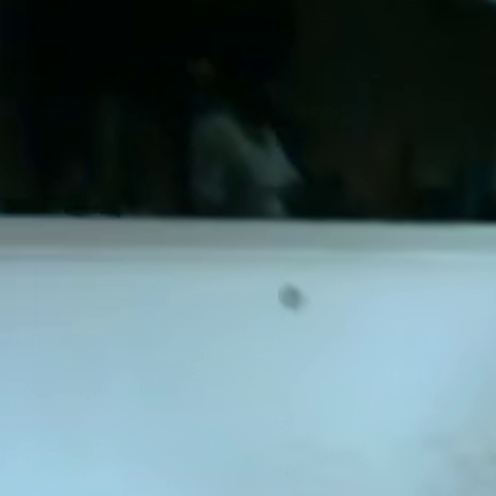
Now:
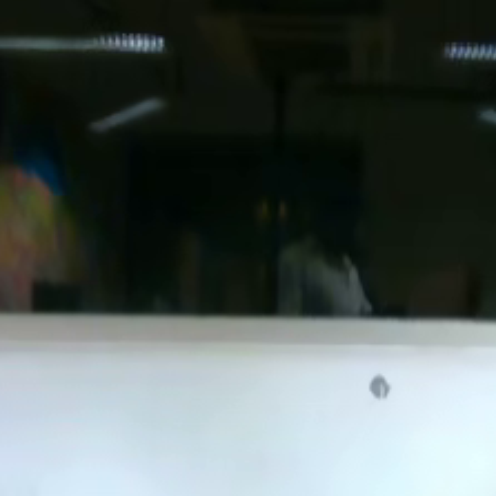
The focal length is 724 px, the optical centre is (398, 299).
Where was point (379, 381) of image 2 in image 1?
[290, 291]
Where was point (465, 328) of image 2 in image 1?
[384, 233]
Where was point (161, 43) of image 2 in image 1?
out of view
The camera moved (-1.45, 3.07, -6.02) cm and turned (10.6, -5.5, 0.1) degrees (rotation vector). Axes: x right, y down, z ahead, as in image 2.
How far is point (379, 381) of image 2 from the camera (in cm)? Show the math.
Match in image 1: (290, 291)
Lens distortion: small
Corrected for the turn = (290, 291) rotated by (-10.6, 5.5, -0.1) degrees = (359, 426)
Shift in y = 426 - 381 = 45 px
Pixels from centre = 426 - 299 = 127 px
Depth = (focal length · move down - pixels from centre · move ahead) / shift = (724 · 3.07 - 127 · (-6.02)) / 45 = (2222.68 - (-764.54)) / 45 = 2987.22 / 45 = 66.4 cm
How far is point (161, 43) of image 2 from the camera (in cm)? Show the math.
Match in image 1: out of view, so can't triangulate
Depth ≈ 68.5 cm
